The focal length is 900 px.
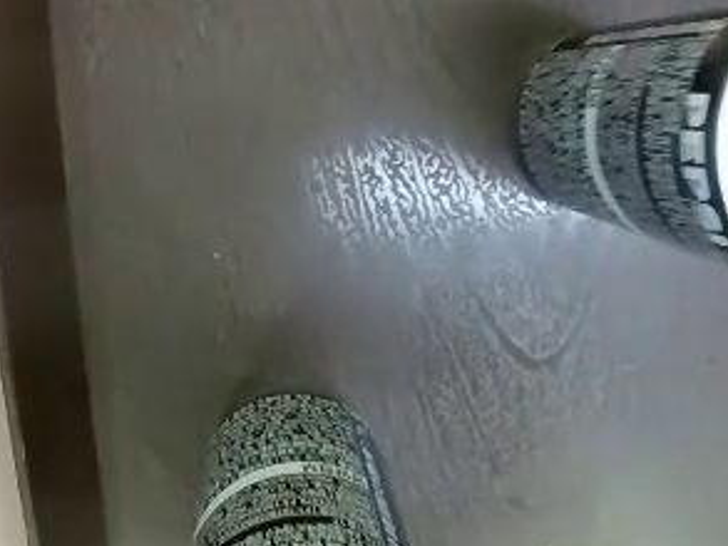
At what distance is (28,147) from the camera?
220mm

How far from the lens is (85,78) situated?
229 millimetres

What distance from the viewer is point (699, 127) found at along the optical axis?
0.144 meters

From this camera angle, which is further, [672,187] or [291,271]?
[291,271]

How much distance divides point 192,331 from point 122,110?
64 millimetres

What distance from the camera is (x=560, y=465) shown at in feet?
0.903

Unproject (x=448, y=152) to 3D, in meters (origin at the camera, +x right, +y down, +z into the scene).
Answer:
(0.024, -0.033, 0.250)

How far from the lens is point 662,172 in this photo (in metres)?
0.160

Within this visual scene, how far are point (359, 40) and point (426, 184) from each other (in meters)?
0.044

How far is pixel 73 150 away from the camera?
0.763ft

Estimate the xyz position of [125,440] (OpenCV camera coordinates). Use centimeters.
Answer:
(-6.9, 4.9, 25.1)

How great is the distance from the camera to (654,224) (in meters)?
0.180

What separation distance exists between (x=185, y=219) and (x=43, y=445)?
7.3 centimetres

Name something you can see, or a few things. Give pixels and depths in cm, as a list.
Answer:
- brown tray (167,219): 24.0 cm

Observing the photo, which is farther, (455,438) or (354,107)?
(455,438)

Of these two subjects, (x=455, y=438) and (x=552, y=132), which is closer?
(x=552, y=132)

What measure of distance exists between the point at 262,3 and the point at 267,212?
0.186 ft

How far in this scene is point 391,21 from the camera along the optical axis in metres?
0.240
